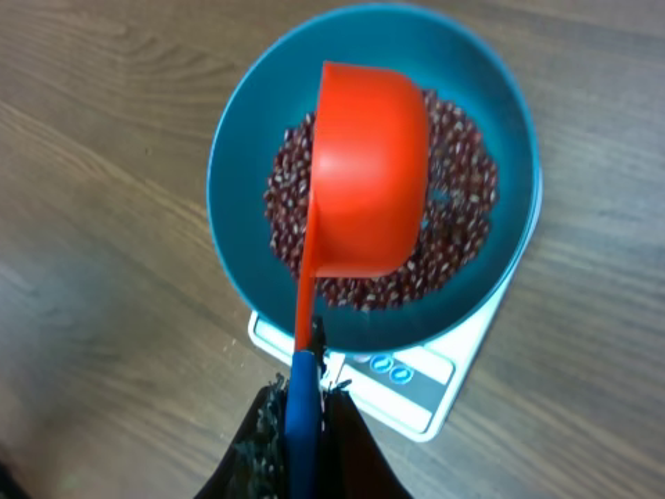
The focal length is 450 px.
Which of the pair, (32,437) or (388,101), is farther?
(32,437)

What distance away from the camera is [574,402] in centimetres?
26.9

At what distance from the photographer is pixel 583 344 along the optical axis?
0.27 metres

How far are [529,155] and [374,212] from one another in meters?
0.10

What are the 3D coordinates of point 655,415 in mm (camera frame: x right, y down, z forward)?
(180, 92, 253)

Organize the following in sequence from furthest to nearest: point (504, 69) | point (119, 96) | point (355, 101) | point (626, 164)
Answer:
point (119, 96), point (626, 164), point (504, 69), point (355, 101)

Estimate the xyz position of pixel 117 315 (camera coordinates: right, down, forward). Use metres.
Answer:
(-0.203, 0.062, 0.416)

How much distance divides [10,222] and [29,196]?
0.04 meters

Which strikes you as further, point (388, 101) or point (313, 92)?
point (313, 92)

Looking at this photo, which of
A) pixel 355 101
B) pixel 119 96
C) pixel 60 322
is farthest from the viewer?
pixel 60 322

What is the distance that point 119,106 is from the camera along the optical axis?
0.42 m

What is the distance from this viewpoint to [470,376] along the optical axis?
0.29m

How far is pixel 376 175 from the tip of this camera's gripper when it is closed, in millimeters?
57

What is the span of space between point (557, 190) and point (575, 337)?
88 millimetres

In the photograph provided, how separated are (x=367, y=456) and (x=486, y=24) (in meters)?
0.30

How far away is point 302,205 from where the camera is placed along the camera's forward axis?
271mm

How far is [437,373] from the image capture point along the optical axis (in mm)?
279

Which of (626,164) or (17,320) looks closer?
(626,164)

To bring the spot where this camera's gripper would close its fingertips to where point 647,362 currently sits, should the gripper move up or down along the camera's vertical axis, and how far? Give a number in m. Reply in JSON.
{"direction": "down", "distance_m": 0.029}

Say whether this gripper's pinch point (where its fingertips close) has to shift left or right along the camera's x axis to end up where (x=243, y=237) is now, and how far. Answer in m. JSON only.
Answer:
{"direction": "left", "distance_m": 0.049}

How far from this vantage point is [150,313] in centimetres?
40.1

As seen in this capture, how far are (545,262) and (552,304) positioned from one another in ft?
0.08

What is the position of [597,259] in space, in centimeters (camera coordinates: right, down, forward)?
(15.4, 0.6, 26.4)

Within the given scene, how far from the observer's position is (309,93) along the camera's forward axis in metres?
0.27

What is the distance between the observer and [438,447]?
0.985 ft

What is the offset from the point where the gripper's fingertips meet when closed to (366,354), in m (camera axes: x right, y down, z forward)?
(0.019, 0.014, 0.115)

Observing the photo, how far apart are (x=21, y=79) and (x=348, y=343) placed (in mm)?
487
